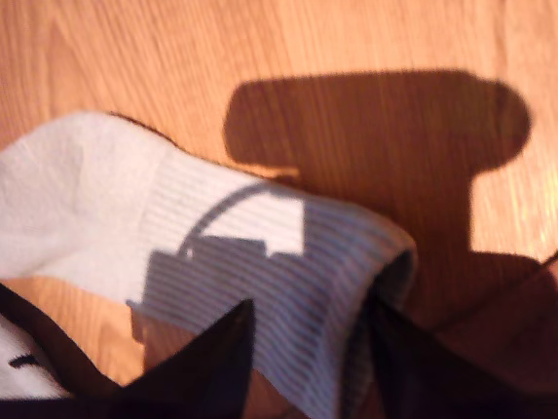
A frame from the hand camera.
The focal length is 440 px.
How far off is the white sock near 192,250 from whoever took this picture? Use a full sentence. The white sock near 192,250 lies at roughly 16.3 centimeters from the camera.
Estimate the distance between the camera and point 163,95. Tell me briefly. The z-distance from the camera to point 163,95 is 16.9 centimeters.
How far back from the lens is point 530,290? Tell me briefly. By my estimate, point 530,290 is 11.6 centimeters from the camera.
For this image, is the camera closer to point 170,139 or not, when compared with point 359,374? nope
